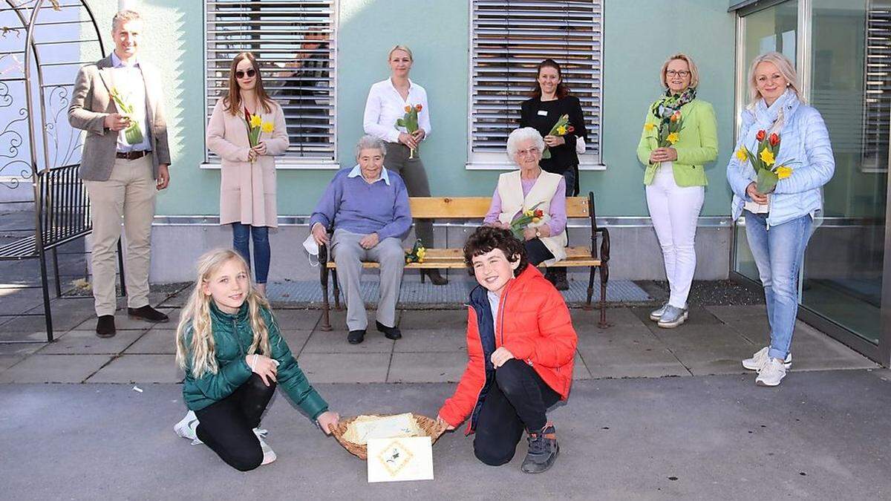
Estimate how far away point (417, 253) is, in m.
7.070
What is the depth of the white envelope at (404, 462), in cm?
423.4
